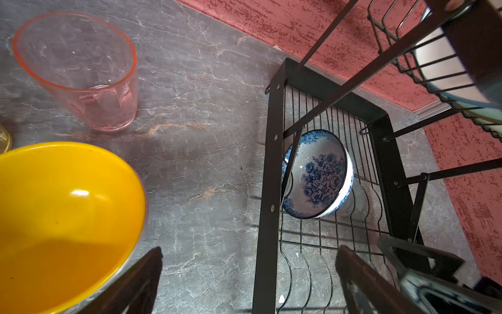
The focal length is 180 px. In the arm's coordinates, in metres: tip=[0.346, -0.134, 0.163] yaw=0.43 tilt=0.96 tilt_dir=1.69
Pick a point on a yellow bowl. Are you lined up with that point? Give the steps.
Yellow bowl: pixel (68, 217)
Going straight down, the gripper lands at: (199, 250)
Offset right in the picture ≈ -0.132 m
Offset up in the picture ≈ 0.030 m
Picture right, in the arm's axes = (cos(yaw), sin(yaw)) = (cos(0.43), sin(0.43)) = (0.909, 0.417)
Picture up, in the arm's axes = (-sin(yaw), cos(yaw)) = (-0.417, 0.909)
Move = offset right · picture right + offset up · picture up = -0.132 · (0.909, 0.417) + 0.030 · (-0.417, 0.909) = (-0.132, -0.028) m
Target = tip + move = (0.346, -0.134) + (-0.132, -0.028) = (0.214, -0.162) m
Length of the move = √((-0.132)² + (-0.028)²) = 0.135 m
Lined up (within 0.02 m)? 0.135 ≥ 0.02, so no
